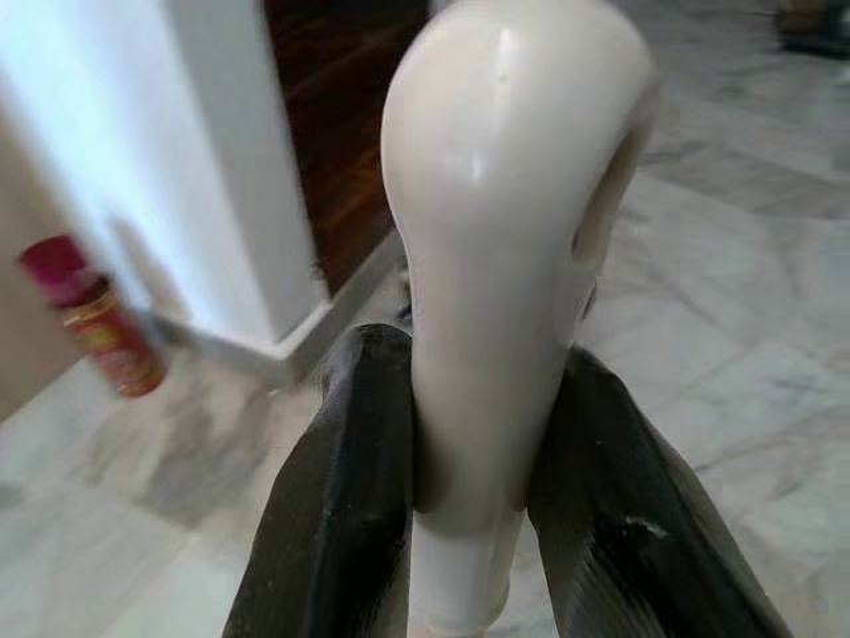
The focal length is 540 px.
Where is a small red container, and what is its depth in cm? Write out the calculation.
Pixel: (81, 295)
Opposite edges: (43, 241), (148, 392)
Span in the image = sqrt((148 - 43)^2 + (392 - 241)^2) = 184 px
Real span: about 31.9 cm
Distance from the camera = focal length * real span / span in the image = 540 * 31.9 / 184 = 93.6 cm
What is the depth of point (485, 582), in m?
0.093
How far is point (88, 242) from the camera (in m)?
0.995
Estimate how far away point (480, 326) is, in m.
0.062
